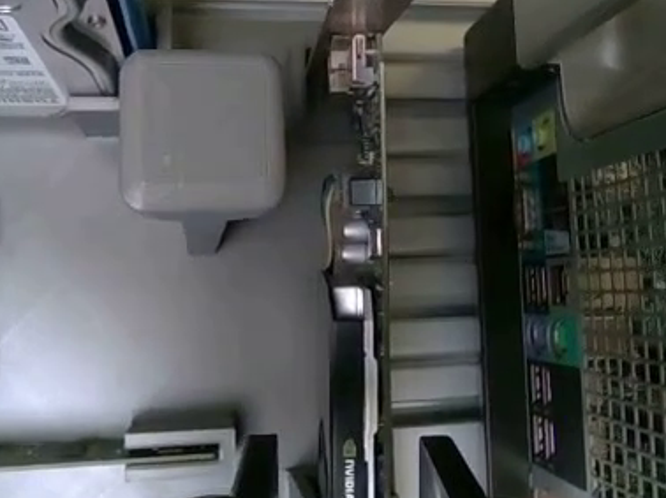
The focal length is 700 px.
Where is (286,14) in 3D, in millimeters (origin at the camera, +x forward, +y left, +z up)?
(271, 19, 94)

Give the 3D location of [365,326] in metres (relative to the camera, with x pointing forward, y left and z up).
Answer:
(0.182, -0.008, -0.020)

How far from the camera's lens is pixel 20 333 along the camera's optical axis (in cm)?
23.8

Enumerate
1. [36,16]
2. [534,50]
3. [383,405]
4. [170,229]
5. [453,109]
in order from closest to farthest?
[36,16], [383,405], [534,50], [170,229], [453,109]

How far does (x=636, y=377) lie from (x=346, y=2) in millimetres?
129

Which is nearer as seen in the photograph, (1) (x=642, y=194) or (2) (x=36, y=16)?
(2) (x=36, y=16)

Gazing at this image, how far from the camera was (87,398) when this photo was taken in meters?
0.241

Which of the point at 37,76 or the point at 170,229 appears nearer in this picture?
the point at 37,76

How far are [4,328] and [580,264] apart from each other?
19.4 centimetres

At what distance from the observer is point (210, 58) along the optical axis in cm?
11.7

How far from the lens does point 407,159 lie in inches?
10.83

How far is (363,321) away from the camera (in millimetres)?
182

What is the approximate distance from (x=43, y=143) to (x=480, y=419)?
0.192 meters

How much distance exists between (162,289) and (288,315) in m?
0.046

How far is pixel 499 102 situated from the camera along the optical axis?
0.264 meters

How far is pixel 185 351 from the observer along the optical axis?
249mm

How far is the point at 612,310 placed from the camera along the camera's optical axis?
207 millimetres

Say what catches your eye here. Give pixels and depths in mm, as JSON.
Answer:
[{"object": "gpu", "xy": [356, 296], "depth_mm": 184}, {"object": "grey block", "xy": [199, 134], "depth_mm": 115}, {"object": "grey tray", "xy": [88, 349], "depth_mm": 243}]
